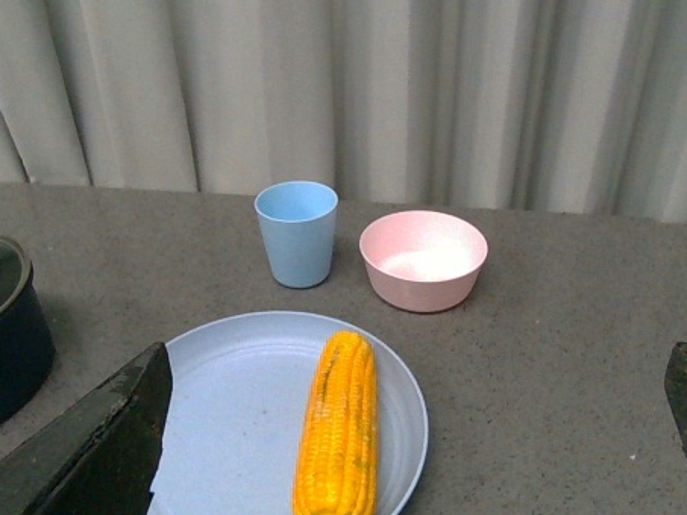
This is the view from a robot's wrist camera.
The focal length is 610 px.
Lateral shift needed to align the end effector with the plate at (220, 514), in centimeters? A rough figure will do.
9 cm left
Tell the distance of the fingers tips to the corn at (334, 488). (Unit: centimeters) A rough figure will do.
Around 27 cm
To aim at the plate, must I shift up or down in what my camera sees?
Down
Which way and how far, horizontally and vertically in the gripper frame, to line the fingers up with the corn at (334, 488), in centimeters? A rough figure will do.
2 cm left, then 23 cm down
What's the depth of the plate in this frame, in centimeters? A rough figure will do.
Around 37 cm
